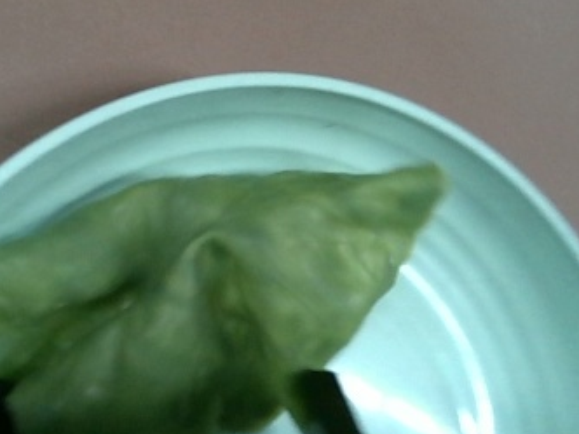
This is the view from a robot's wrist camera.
Q: The pale mint plate at pixel [497, 363] would linger in the frame longest under a pan in which direction, right or left?
[1] right
[2] left
A: 1
Q: Which half of the photo, right or left, would you crop off to keep the part of the pale mint plate at pixel [497, 363]?
[1] right
[2] left
A: 2
